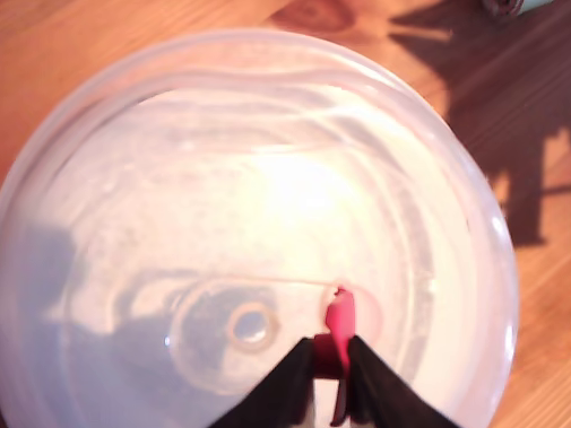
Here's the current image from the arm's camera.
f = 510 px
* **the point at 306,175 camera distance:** 21 centimetres.
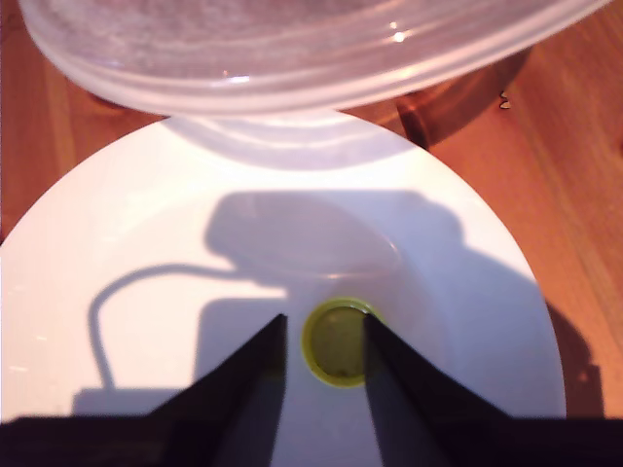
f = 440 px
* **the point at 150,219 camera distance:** 17 centimetres.
